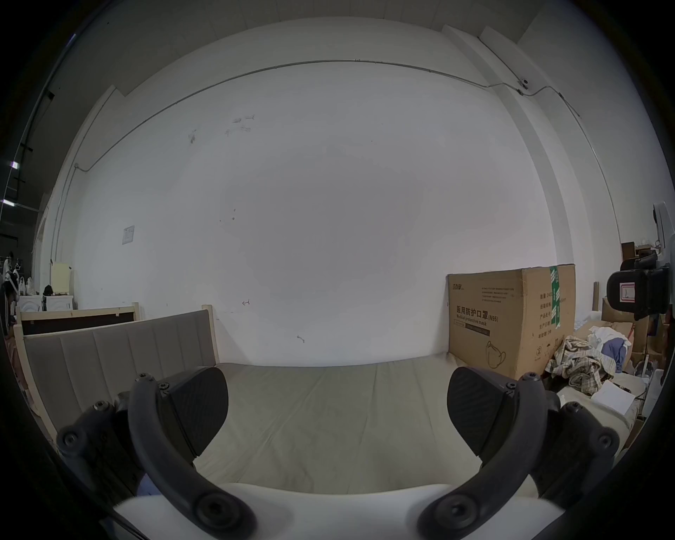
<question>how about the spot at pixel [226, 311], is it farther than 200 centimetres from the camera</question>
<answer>no</answer>
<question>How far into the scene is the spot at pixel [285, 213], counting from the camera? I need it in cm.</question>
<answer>117.2 centimetres</answer>
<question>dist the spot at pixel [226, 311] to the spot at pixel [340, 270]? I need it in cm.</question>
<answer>77.6 centimetres</answer>
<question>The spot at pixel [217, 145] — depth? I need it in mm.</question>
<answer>1220 millimetres</answer>
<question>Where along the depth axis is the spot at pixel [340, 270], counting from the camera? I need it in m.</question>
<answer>1.146 metres</answer>
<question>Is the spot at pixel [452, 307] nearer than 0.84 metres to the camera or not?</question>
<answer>no</answer>
